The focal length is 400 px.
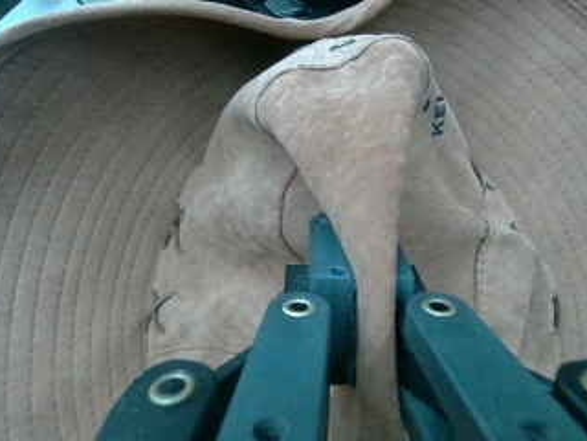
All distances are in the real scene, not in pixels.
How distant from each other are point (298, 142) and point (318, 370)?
0.189 ft

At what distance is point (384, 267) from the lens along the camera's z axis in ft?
0.278

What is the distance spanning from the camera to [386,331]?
0.081 metres

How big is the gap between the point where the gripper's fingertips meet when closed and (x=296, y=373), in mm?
58

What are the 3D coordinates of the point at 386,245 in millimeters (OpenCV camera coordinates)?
(20, 5, 86)

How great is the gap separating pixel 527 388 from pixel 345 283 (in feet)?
0.125

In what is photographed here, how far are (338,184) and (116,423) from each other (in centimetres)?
6.2

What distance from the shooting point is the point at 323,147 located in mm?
95

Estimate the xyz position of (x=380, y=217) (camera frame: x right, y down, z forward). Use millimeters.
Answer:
(19, -1, 88)

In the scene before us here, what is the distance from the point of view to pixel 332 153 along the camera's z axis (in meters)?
0.094

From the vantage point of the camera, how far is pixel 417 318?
0.232ft

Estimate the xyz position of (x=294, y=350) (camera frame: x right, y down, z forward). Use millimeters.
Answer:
(0, 21, 64)

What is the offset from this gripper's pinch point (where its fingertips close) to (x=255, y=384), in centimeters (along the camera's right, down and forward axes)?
(-1.8, 1.6, -5.6)

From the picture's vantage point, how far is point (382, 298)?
83mm

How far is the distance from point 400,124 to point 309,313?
0.048 meters

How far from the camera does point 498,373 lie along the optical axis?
5.7 cm

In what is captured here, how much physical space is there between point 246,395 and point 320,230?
59 millimetres

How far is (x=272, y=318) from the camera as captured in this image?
72 mm

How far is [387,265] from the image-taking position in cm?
8.5
